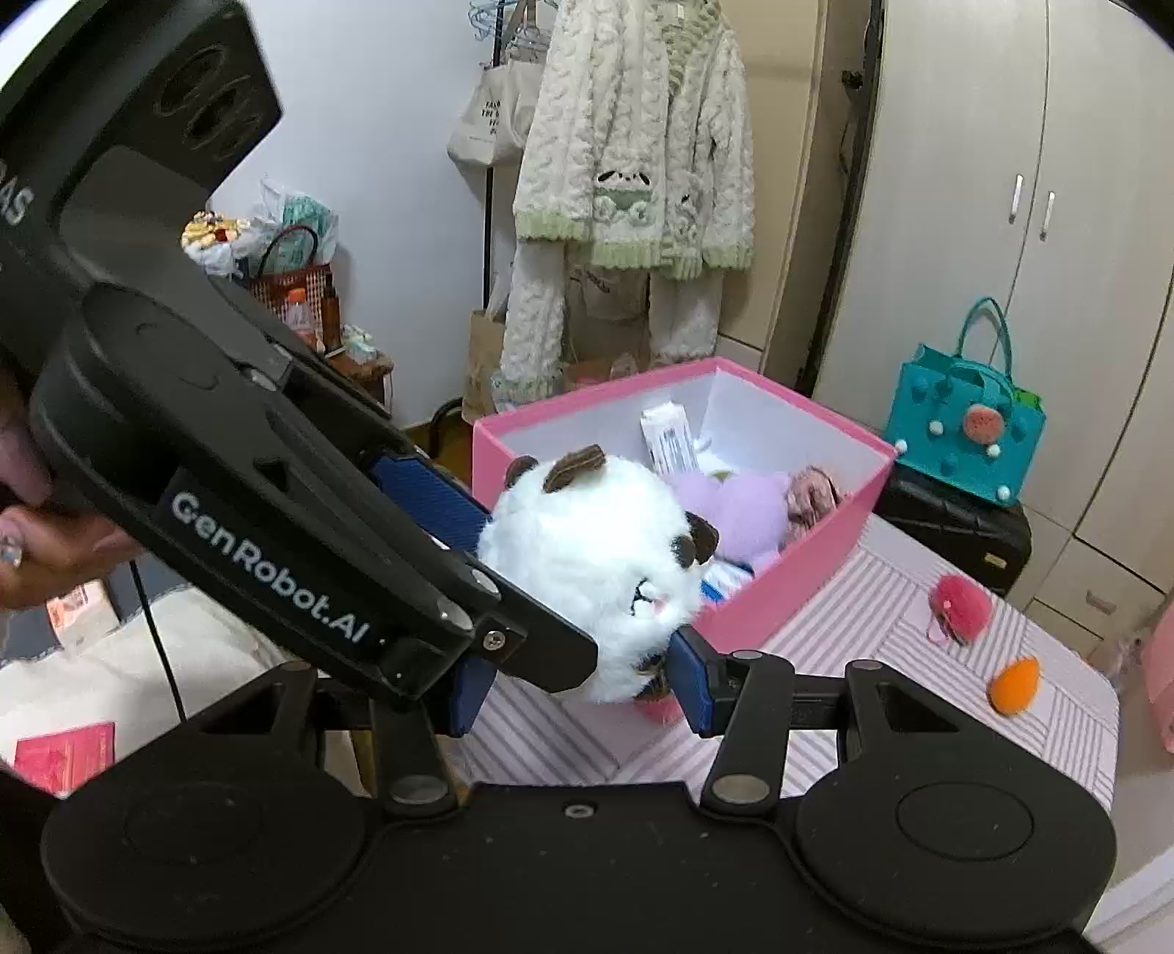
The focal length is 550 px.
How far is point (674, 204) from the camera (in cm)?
96.9
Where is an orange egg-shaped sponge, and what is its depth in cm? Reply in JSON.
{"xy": [1012, 690], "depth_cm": 30.3}
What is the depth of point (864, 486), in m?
0.350
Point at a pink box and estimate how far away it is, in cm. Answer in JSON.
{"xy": [756, 425], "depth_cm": 50.7}
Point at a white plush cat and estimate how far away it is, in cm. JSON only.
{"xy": [588, 531], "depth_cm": 13.6}
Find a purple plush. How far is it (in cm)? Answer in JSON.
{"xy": [743, 508], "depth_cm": 40.2}
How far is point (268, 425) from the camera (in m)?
0.082
